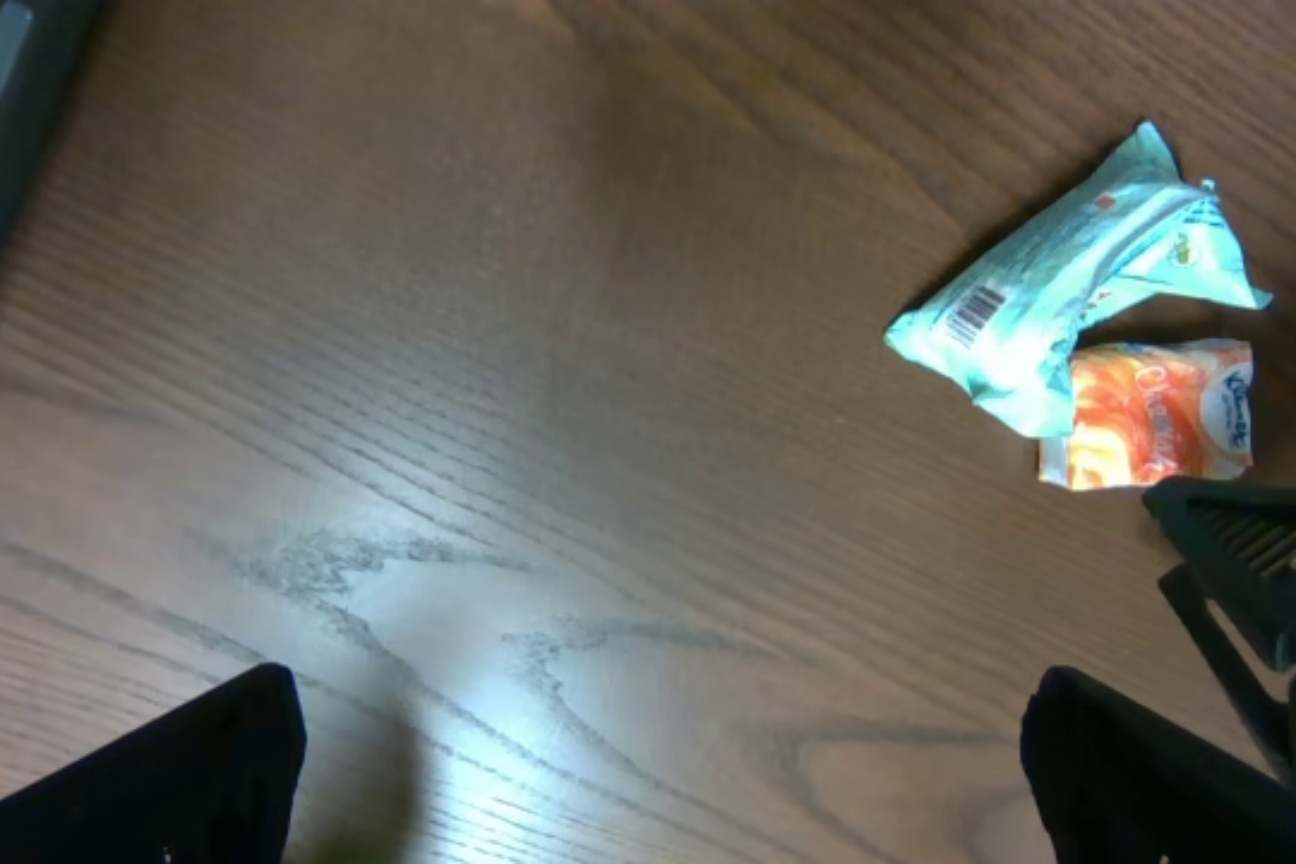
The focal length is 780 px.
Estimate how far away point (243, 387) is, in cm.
27.7
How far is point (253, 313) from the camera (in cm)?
27.3
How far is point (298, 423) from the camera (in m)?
0.282
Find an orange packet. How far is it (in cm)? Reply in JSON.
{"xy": [1165, 411], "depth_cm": 29.0}
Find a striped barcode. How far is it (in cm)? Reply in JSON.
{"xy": [982, 301], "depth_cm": 27.8}
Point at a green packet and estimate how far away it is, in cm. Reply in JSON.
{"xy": [1131, 241], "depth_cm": 26.1}
